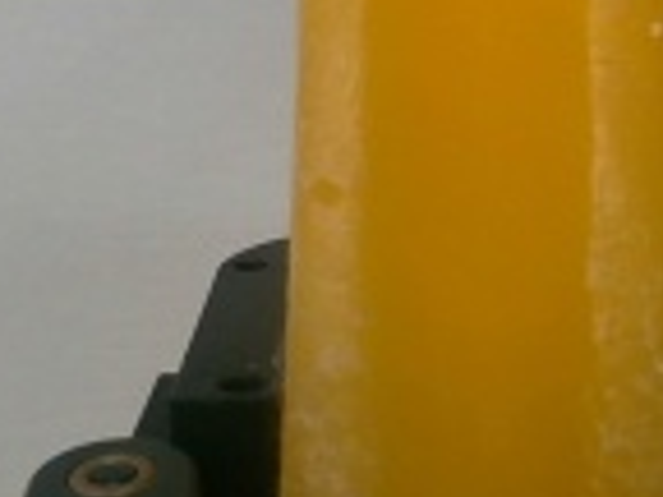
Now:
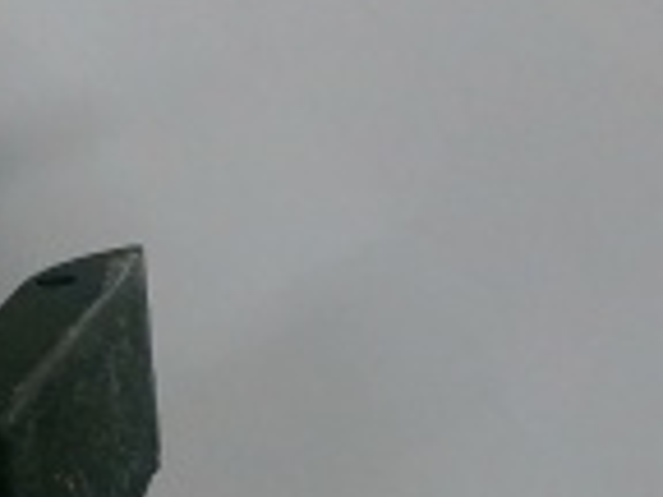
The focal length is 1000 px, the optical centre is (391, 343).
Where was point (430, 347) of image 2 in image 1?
out of view
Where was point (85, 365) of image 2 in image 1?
on the gripper
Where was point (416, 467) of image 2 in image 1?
out of view
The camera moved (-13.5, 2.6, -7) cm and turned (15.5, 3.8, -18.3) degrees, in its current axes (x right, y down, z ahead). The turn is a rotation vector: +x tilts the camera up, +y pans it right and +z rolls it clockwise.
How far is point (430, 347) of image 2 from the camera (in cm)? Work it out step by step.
Match in image 1: out of view, so can't triangulate
Depth ≈ 22.0 cm
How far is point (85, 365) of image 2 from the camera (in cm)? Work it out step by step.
Match in image 1: it moves with the camera, so can't triangulate
Depth ≈ 9.1 cm
